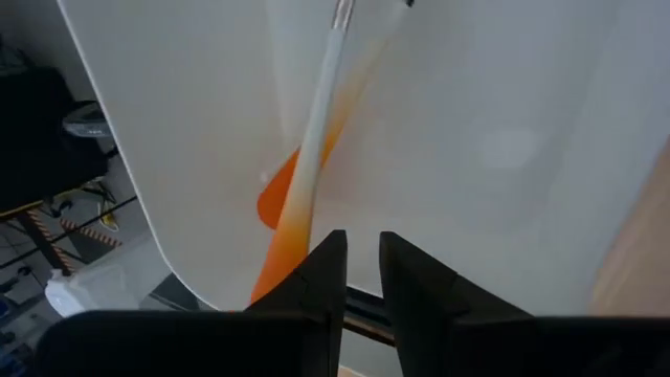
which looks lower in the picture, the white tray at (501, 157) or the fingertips the fingertips
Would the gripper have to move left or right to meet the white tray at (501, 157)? right
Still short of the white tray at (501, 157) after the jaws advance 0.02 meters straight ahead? yes
